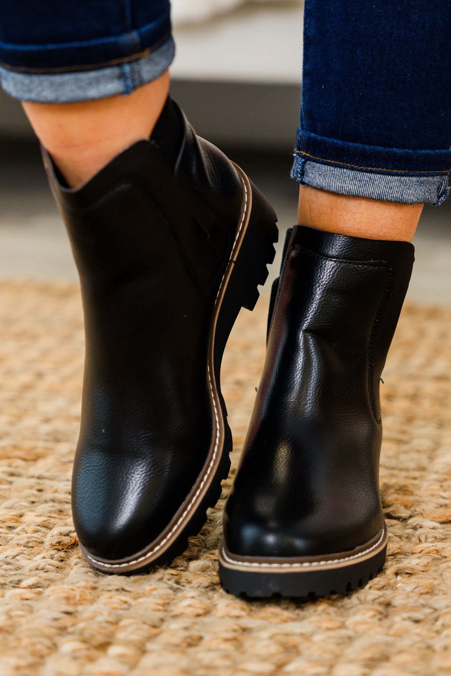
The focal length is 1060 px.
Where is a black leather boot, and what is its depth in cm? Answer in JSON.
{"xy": [159, 336], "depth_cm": 57.6}
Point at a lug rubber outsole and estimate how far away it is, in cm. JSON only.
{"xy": [225, 317], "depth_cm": 63.7}
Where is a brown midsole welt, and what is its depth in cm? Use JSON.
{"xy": [216, 439], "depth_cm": 60.6}
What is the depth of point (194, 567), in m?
0.585
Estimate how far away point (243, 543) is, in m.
0.547
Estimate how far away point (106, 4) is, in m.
0.493
